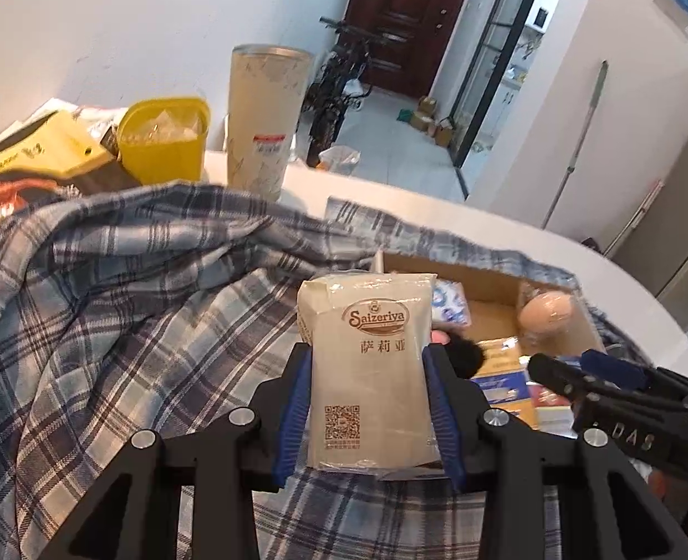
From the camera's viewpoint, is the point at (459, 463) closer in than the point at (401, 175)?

Yes.

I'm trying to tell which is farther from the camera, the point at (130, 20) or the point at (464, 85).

The point at (464, 85).

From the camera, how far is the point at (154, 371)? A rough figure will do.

8 inches.

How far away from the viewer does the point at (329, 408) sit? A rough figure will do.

5 inches.

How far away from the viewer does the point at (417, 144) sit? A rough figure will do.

103 inches.

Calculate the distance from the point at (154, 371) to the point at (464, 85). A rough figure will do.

124 inches.

